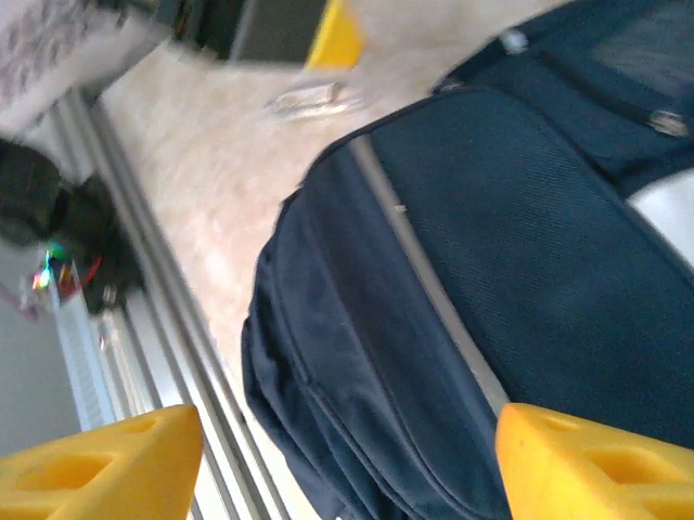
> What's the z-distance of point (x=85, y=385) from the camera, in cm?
43.4 centimeters
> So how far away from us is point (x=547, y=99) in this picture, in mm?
260 millimeters
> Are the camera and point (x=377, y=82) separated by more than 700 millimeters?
Nope
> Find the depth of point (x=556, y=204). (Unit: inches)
9.0 inches
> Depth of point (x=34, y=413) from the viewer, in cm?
45.0 centimeters
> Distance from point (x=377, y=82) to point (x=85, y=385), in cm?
43.5 centimeters
